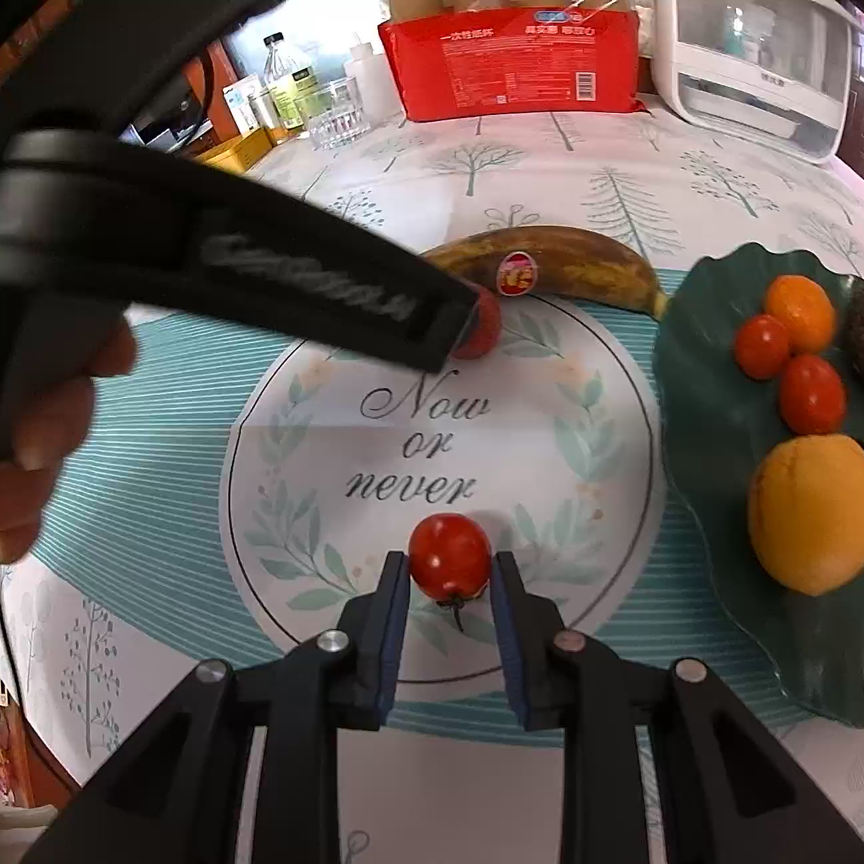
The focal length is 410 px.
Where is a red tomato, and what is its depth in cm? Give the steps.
Pixel: (448, 555)
Endpoints: (417, 526), (484, 591)
Span in the image = sqrt((484 - 417)^2 + (591 - 526)^2) = 93 px
Real span ≈ 2.9 cm
Depth = focal length * real span / span in the image = 410 * 2.9 / 93 = 12.8 cm
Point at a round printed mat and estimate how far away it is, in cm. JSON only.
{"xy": [328, 479], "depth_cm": 17.0}
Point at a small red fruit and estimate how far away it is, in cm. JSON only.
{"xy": [486, 326], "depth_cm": 16.6}
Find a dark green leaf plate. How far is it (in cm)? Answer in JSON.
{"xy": [700, 371], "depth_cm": 14.0}
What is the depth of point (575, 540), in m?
0.140
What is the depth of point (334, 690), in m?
0.068
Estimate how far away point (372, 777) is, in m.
0.113
